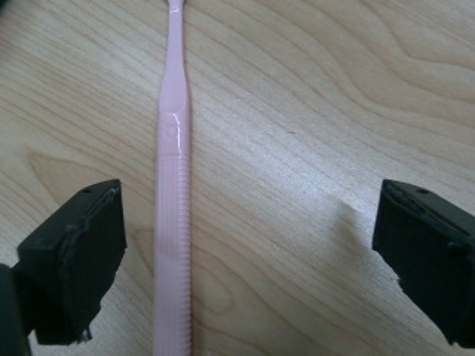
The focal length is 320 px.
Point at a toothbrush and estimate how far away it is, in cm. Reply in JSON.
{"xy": [171, 288], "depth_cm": 11.2}
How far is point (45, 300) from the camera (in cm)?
6.4
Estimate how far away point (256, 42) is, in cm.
13.5
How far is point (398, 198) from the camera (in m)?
0.08
